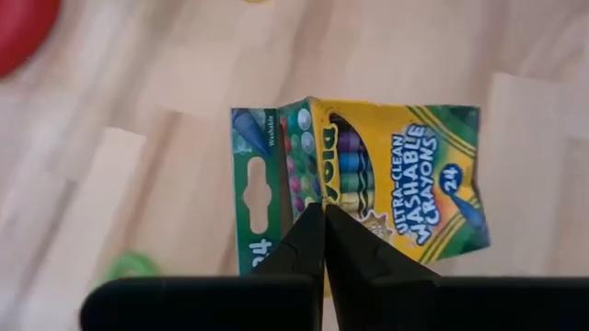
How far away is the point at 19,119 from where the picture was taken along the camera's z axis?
10.26 inches

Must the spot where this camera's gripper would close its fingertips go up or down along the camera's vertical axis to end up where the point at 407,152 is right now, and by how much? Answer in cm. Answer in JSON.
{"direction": "up", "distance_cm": 2.5}

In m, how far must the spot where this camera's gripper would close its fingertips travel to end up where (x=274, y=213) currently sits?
0.021

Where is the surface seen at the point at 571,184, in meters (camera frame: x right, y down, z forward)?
(0.161, 0.009, 0.172)

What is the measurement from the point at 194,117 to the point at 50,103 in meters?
0.142

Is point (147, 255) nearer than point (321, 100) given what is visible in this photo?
No

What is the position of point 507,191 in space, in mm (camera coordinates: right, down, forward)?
(127, 14, 178)

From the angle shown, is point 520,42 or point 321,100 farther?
point 520,42

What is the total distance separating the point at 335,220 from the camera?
9.0 centimetres

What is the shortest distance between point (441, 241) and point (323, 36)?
0.169 m

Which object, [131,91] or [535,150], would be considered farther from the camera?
[131,91]

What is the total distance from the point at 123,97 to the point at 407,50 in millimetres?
225

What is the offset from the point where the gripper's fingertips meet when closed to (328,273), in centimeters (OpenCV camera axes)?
(-0.1, 1.3, -1.8)

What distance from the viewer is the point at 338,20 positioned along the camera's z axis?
22.4 centimetres

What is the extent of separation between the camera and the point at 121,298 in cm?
3.5

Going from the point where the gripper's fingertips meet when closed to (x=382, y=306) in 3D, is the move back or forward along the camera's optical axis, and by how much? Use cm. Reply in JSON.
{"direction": "back", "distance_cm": 5.9}

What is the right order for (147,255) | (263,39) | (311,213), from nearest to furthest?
(311,213), (147,255), (263,39)

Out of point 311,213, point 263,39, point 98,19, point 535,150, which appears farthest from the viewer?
point 98,19

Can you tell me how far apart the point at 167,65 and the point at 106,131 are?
0.073 m

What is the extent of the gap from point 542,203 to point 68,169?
336 millimetres

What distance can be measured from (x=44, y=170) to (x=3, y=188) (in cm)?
4.0

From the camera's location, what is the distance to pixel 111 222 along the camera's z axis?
221mm

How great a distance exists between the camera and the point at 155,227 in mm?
214

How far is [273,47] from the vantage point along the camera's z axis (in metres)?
0.229

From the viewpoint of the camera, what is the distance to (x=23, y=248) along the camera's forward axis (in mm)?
230

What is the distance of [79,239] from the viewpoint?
0.223 metres

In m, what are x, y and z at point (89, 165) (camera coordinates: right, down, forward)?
(-0.166, -0.002, 0.236)
